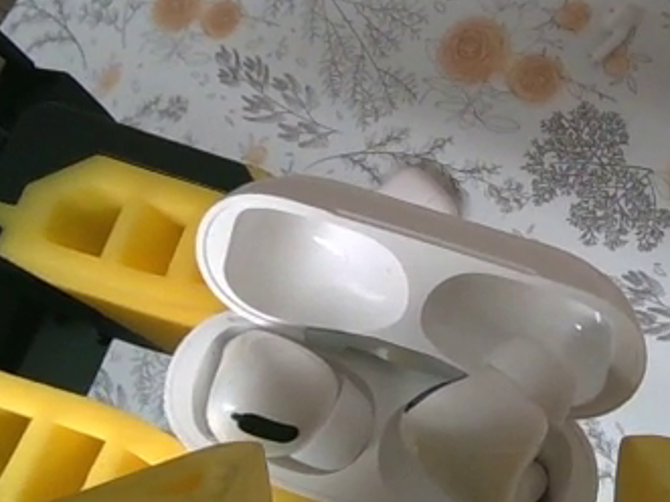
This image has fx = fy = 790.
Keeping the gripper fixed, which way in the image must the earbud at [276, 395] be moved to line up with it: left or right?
right
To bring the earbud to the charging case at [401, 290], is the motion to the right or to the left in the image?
right
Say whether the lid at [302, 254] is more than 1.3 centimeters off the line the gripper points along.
yes
